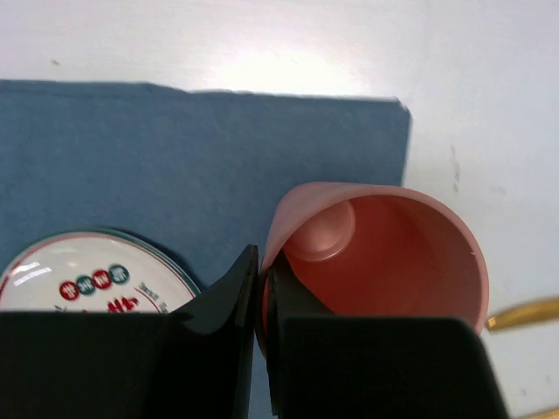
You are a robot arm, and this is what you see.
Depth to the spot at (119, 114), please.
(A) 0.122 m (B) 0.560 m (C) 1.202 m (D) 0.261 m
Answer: D
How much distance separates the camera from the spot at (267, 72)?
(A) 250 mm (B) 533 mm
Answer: A
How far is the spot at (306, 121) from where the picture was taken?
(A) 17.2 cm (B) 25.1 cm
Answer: B
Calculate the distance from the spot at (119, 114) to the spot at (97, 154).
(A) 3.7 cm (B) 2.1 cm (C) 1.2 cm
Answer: A
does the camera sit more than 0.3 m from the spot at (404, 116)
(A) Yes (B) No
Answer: B
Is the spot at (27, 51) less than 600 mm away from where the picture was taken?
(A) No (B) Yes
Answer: B
